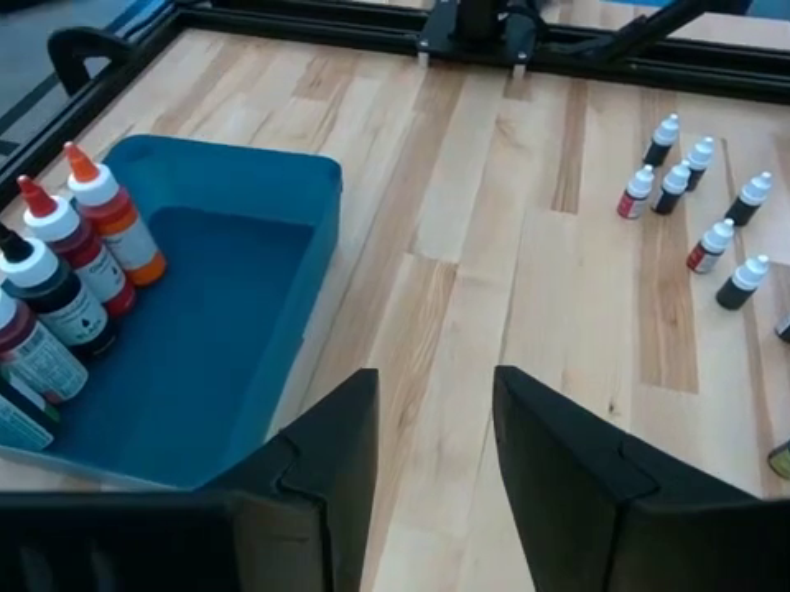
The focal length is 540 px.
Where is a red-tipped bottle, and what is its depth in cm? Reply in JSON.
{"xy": [53, 221], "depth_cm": 32.4}
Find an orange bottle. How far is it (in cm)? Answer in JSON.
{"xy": [104, 203], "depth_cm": 35.1}
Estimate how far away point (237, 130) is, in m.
0.54
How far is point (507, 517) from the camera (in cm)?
31.0
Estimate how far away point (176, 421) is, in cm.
34.8
